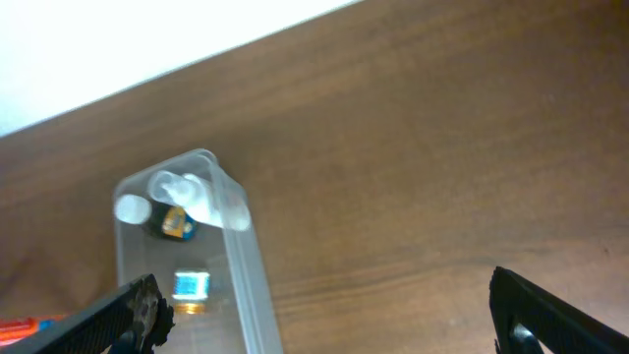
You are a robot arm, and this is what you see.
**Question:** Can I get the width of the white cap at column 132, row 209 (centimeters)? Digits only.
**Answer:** 3.8

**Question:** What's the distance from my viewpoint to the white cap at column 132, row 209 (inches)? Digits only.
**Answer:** 13.5

